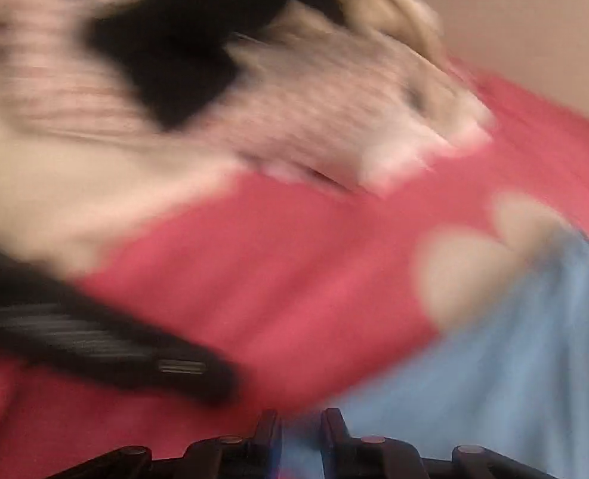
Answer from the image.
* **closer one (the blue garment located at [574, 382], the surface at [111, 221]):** the blue garment located at [574, 382]
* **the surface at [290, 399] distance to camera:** 162mm
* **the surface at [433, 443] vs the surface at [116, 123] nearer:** the surface at [433, 443]
